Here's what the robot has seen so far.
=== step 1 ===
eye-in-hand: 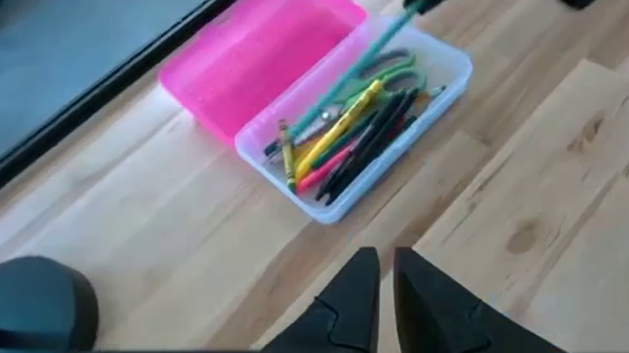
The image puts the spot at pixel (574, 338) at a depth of twenty-eight centimetres.
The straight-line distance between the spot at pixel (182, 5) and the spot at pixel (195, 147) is two hundred three centimetres.
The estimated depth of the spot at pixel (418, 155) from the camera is forty centimetres.
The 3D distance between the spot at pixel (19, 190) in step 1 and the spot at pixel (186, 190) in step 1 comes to twenty-one centimetres.
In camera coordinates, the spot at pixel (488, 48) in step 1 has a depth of forty-four centimetres.
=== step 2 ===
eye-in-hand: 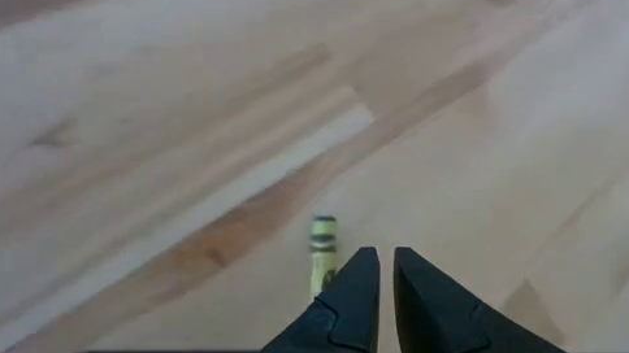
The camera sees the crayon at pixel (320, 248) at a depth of sixteen centimetres.
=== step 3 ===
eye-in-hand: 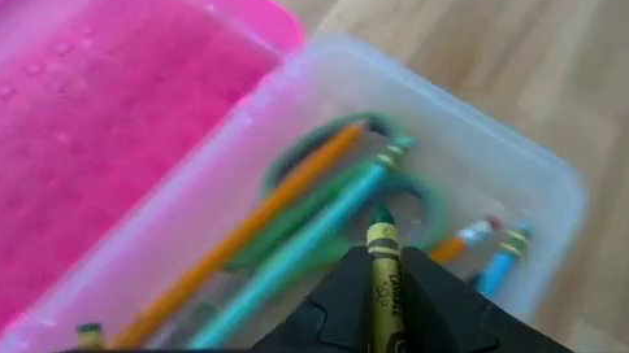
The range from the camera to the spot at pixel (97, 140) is twenty-two centimetres.
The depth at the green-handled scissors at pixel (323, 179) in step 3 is twenty centimetres.
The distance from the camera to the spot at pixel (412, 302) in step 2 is eight centimetres.
